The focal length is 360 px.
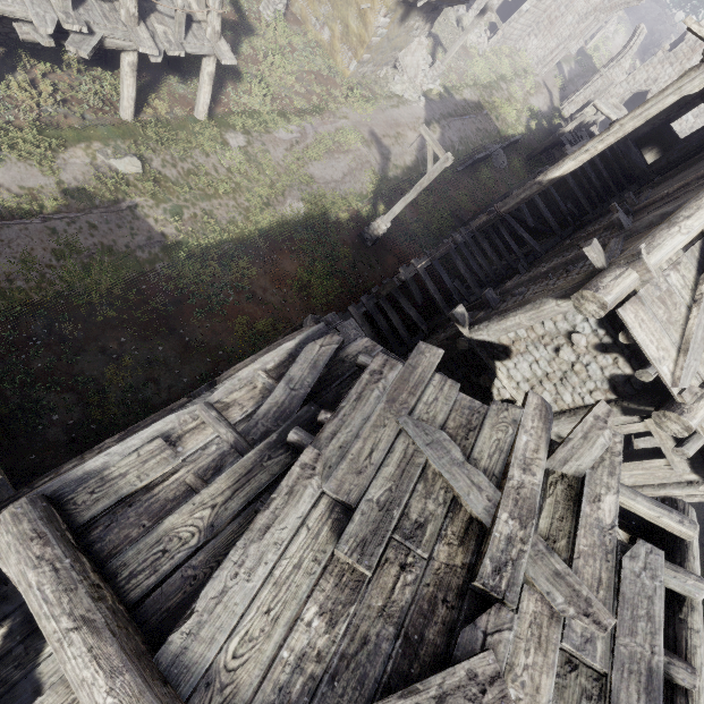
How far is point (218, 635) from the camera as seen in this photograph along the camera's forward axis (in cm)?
288

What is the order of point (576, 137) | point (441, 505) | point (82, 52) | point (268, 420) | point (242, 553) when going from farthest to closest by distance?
point (576, 137) > point (82, 52) > point (268, 420) > point (441, 505) > point (242, 553)

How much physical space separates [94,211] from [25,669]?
992cm

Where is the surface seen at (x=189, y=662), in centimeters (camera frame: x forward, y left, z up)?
(276, 123, -235)

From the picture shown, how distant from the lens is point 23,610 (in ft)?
17.3

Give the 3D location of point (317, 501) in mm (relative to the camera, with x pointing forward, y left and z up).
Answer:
(3637, 342, -1492)

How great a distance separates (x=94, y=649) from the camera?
2.67 m

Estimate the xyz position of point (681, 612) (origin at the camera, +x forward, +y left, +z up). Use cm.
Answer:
(355, -318, -251)

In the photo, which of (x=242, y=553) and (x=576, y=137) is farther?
(x=576, y=137)

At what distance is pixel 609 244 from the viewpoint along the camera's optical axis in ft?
25.8

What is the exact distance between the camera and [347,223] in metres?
15.4

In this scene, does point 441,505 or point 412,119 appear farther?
point 412,119

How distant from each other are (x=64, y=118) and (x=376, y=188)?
462 inches

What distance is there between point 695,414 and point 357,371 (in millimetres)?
5704

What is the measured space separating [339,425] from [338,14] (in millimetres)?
21553

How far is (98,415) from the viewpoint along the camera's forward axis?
27.6 feet

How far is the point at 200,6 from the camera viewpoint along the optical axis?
1096cm

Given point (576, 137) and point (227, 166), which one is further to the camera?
point (576, 137)

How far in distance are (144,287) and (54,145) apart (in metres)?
4.56

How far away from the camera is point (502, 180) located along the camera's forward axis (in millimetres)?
24128

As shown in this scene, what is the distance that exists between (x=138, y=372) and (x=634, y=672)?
33.4ft

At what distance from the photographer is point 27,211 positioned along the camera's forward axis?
8.99 metres

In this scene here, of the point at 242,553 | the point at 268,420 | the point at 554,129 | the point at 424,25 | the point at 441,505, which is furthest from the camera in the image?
the point at 554,129
